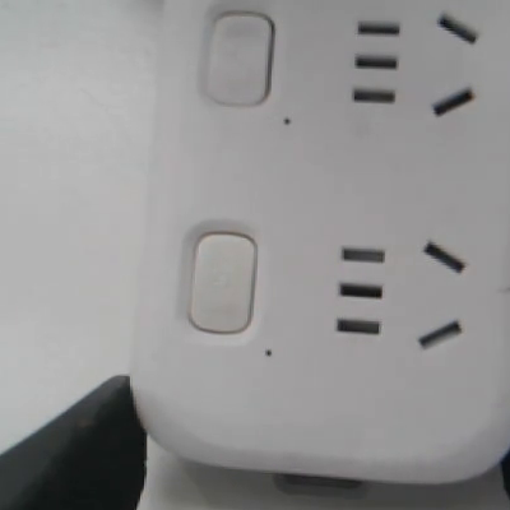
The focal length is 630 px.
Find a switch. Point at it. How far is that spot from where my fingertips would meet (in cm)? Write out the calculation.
Where the fingertips would meet: at (330, 444), depth ~ 12.0 cm
Switch: at (240, 54), depth ~ 11.8 cm
Ahead = object depth - fingertip depth = 11.8 - 12.0 = -0.2 cm
Right of the fingertips ~ -1.7 cm
Down from the fingertips ~ -7.4 cm
Distance = sqrt(ahead**2 + right**2 + down**2) = sqrt((-0.2)**2 + (-1.7)**2 + (-7.4)**2) = 7.6 cm
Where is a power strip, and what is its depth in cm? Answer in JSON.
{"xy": [333, 324], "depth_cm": 11.0}
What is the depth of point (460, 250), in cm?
11.0
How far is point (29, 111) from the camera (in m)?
0.148
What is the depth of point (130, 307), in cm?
14.2
